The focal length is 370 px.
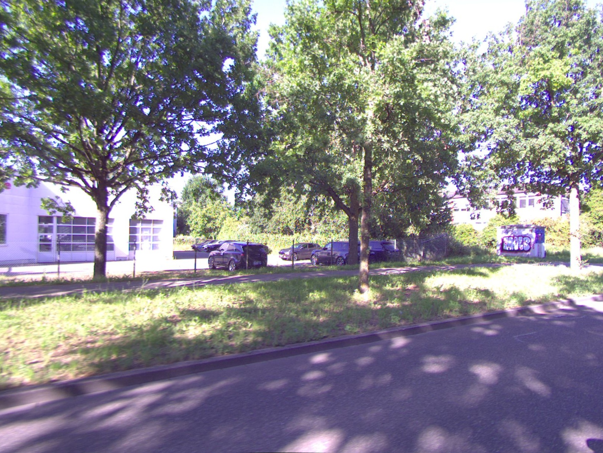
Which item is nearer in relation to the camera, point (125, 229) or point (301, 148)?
point (301, 148)

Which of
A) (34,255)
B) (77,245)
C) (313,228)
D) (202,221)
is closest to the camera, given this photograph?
(34,255)

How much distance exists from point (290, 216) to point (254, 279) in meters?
34.4

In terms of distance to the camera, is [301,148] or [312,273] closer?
[301,148]

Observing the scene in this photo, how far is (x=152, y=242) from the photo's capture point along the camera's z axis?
114ft

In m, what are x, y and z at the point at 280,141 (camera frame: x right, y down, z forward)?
(-0.53, -2.02, 9.26)

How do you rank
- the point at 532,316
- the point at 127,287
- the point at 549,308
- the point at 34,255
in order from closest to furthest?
the point at 532,316 < the point at 549,308 < the point at 127,287 < the point at 34,255

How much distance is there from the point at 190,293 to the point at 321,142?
4524 mm

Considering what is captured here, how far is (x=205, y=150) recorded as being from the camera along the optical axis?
51.6 ft

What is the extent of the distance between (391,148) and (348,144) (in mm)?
1021

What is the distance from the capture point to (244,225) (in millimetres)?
54985

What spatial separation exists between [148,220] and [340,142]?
3346cm

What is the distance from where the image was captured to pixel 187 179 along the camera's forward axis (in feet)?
238

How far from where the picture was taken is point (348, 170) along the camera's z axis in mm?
16450

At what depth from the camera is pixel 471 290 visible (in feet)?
28.3

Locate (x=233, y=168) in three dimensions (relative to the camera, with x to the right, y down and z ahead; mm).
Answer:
(-2649, -2170, 14298)

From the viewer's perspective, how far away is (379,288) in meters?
9.60

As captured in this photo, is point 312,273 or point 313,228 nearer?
point 312,273

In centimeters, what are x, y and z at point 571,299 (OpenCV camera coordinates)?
(677, 178, 959)

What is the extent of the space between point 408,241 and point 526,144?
1875 cm

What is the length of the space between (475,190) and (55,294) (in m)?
17.1

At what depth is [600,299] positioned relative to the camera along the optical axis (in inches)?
378

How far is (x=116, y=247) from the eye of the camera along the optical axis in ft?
99.4
